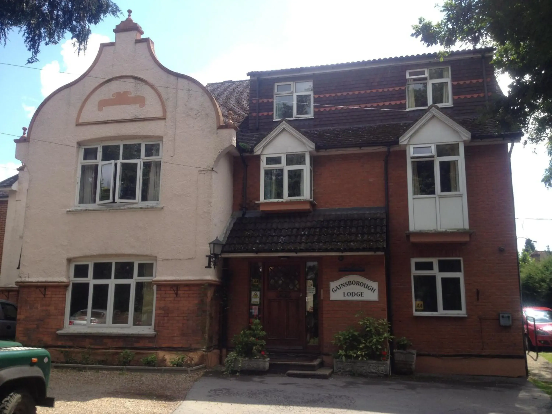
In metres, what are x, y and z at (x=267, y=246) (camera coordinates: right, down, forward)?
(-0.21, 1.00, 13.09)

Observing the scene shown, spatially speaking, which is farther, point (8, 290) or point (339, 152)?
point (8, 290)

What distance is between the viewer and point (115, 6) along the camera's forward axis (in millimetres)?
11156

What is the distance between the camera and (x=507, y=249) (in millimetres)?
12906

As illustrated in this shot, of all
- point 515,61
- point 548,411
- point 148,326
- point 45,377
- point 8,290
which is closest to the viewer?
point 45,377

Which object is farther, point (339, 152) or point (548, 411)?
point (339, 152)

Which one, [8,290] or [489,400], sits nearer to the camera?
[489,400]

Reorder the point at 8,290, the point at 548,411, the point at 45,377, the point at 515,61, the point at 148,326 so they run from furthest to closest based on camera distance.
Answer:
the point at 8,290
the point at 148,326
the point at 515,61
the point at 548,411
the point at 45,377

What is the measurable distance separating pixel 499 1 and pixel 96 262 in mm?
11247

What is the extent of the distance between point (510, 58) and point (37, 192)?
12.5 metres

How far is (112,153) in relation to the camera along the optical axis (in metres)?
14.5

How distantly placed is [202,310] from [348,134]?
6329 millimetres

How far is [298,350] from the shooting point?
13492 mm

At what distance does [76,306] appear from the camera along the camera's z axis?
45.2ft

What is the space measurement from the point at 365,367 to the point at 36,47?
10.0 meters

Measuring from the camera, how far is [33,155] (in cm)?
1462

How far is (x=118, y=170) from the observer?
1415 cm

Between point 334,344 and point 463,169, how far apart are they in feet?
17.9

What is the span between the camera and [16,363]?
622 cm

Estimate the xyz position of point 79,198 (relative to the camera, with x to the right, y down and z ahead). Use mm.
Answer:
(-5449, -227, 14336)

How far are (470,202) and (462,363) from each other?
4.06 meters

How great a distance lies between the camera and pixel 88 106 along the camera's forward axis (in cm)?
1462

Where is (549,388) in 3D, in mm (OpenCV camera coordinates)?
(5900, 3909, 11172)
